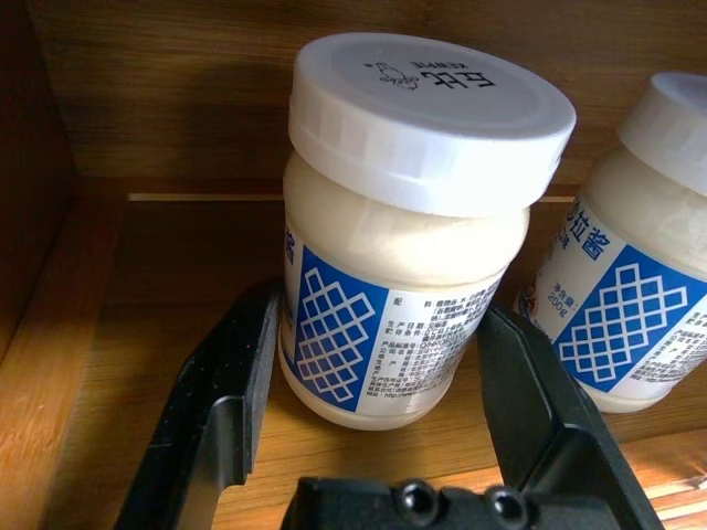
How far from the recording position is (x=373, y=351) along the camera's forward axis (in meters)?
0.093

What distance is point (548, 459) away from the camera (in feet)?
0.242

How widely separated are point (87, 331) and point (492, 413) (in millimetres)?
122

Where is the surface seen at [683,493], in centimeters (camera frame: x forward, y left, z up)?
(12.2, -9.4, -6.4)

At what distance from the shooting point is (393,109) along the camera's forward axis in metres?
0.066

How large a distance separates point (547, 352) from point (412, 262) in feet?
0.111

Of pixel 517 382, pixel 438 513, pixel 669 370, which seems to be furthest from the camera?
pixel 669 370

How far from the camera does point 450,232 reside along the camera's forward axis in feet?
0.244

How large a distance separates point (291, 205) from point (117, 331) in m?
0.087

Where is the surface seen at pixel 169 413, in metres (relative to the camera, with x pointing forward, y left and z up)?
(0.066, 0.028, -0.022)

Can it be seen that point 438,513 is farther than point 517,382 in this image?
No

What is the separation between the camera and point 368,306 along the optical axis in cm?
8.5

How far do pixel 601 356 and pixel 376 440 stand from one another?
70 millimetres

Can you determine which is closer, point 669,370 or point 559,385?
point 559,385

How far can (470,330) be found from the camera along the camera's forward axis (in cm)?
9.8

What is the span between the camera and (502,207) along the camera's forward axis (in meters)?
0.071

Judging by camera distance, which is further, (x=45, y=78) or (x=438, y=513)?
(x=45, y=78)

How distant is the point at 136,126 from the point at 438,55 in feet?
0.457

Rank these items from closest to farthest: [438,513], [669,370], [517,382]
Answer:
[438,513], [517,382], [669,370]

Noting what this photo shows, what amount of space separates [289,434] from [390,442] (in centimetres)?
2.8

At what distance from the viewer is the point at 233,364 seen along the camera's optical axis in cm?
7.4

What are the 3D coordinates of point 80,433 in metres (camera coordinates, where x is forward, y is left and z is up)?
(0.112, 0.071, -0.043)

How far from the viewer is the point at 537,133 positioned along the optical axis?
2.70 inches
